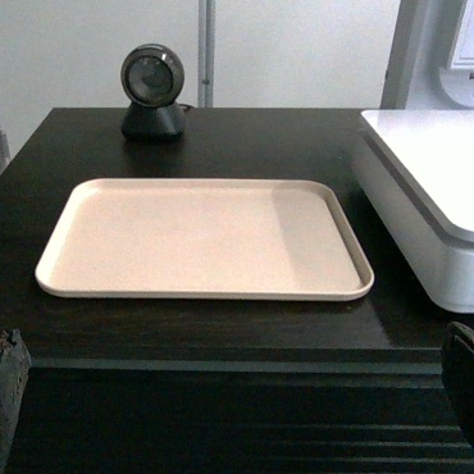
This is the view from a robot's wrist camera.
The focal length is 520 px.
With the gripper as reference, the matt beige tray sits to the left.
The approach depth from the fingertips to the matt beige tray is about 0.379 m.
